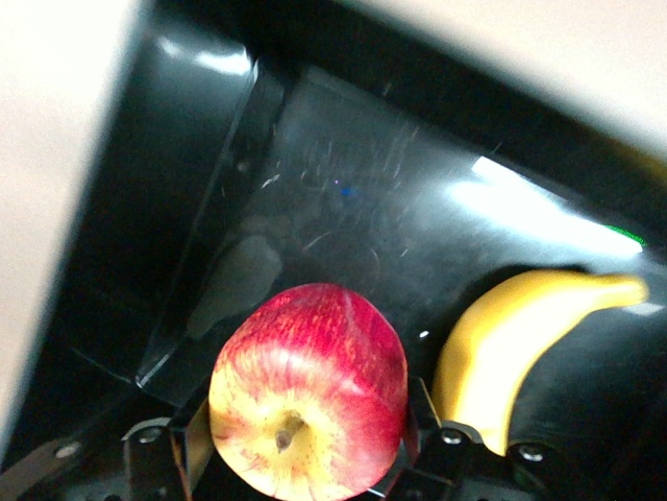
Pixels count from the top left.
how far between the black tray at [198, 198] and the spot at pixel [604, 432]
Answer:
282 millimeters.
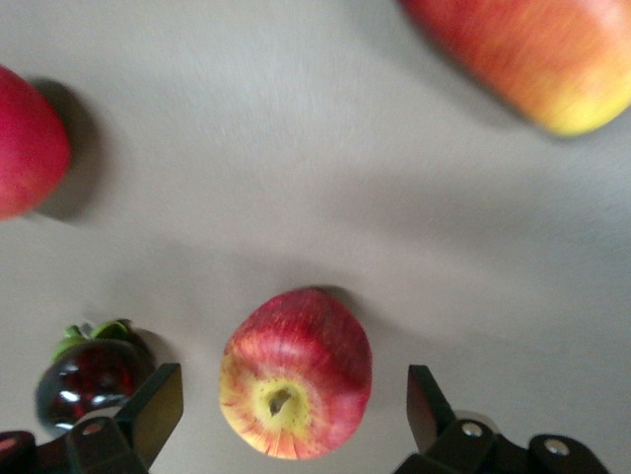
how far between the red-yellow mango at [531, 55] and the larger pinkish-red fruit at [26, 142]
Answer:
215 millimeters.
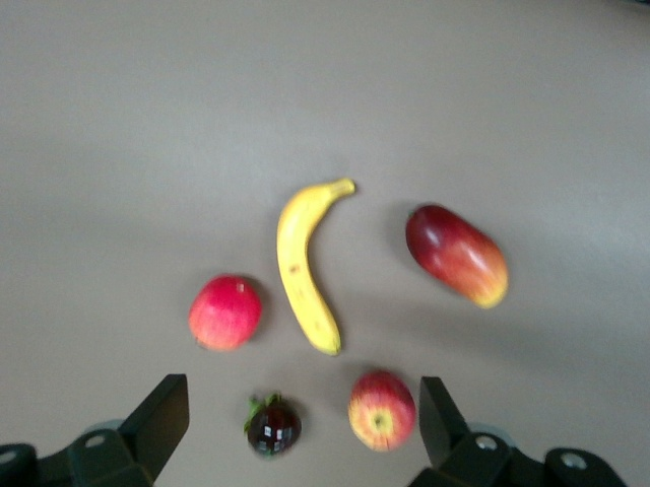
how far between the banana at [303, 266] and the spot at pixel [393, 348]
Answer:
141 millimeters.
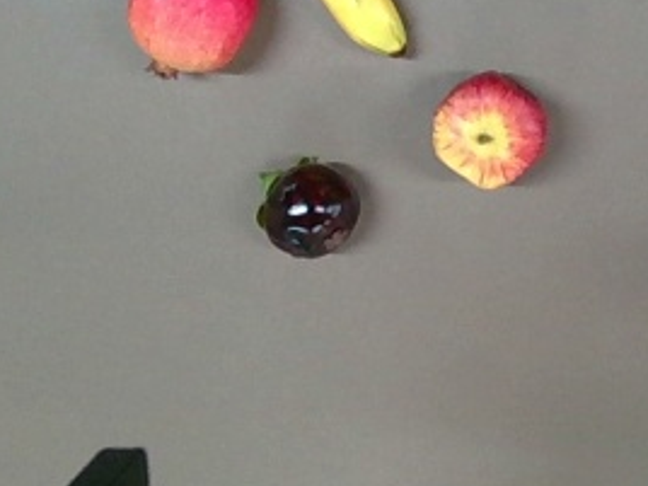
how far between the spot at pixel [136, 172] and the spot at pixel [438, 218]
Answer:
206 millimeters.
